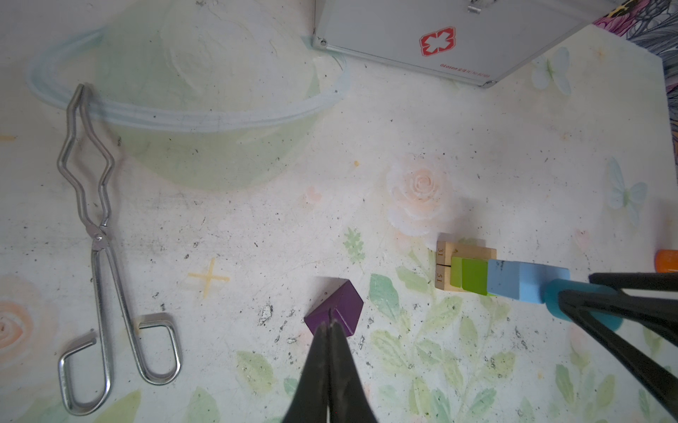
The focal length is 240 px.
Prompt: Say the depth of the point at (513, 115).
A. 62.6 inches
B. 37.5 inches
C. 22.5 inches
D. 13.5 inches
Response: D

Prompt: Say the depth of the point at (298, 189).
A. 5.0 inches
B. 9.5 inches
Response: B

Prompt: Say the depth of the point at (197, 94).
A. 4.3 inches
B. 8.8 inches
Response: B

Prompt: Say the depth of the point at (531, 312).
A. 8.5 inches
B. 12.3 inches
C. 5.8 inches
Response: B

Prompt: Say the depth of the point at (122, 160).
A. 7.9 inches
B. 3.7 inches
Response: A

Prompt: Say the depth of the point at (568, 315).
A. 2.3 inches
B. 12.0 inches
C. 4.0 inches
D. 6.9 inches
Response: D

